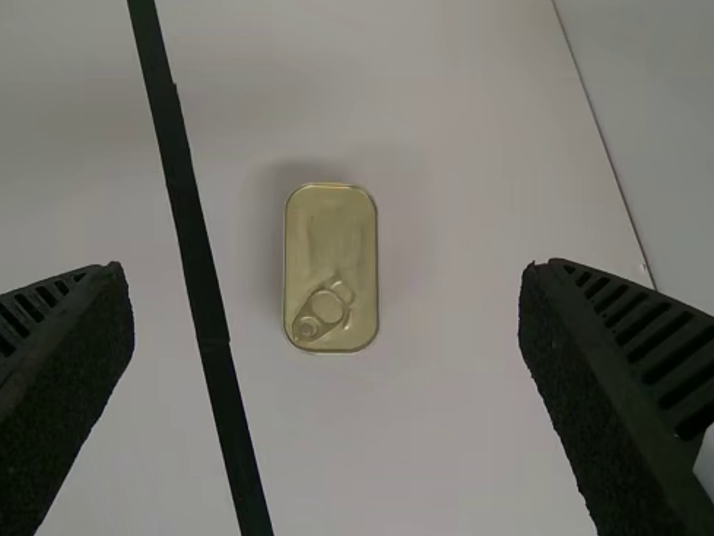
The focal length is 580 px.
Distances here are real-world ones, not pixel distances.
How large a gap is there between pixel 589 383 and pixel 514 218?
342 millimetres

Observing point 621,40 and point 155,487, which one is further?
point 621,40

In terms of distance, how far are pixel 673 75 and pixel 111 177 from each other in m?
0.37

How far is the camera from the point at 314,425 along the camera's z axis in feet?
1.19

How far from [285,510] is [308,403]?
2.50 inches

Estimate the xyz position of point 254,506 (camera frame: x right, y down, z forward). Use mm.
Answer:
(-61, 142, 350)

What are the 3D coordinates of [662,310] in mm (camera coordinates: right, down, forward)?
(49, 7, 92)

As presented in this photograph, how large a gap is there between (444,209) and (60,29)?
29.1 cm

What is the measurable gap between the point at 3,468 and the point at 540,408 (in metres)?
0.36

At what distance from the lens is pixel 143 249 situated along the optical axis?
367 mm

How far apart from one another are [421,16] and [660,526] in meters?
0.43

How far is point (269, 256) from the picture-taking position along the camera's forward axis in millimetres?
378

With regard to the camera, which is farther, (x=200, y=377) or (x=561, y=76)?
(x=561, y=76)

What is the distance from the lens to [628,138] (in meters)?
0.41

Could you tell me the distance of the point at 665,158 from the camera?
384 millimetres

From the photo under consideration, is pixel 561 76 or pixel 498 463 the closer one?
pixel 498 463

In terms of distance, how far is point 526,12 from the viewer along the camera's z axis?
446mm

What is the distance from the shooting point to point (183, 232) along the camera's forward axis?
14.67 inches

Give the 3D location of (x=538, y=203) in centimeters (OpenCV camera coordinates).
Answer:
(13.3, -4.7, 41.6)

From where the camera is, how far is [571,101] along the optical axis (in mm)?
437

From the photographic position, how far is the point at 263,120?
0.40 meters
